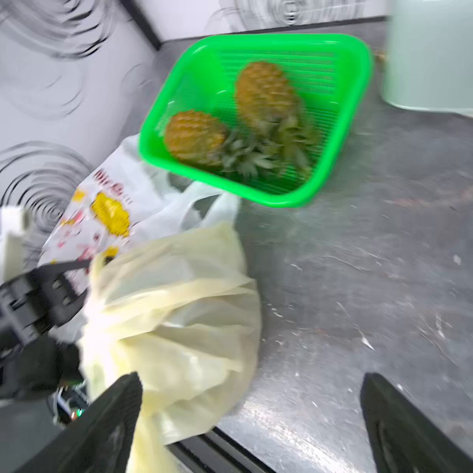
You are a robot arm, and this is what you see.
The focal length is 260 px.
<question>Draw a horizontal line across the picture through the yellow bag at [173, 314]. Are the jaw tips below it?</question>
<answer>yes</answer>
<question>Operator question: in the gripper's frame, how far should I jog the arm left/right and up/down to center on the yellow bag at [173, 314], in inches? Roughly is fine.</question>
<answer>left by 3 and down by 3</answer>
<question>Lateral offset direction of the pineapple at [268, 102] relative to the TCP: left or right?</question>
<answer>right</answer>
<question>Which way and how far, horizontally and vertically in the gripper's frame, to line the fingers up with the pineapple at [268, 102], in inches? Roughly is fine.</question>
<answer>right by 1 and up by 3</answer>
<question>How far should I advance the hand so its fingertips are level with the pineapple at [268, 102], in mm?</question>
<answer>387</answer>
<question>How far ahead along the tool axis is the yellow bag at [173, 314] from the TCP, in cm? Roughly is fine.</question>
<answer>12</answer>
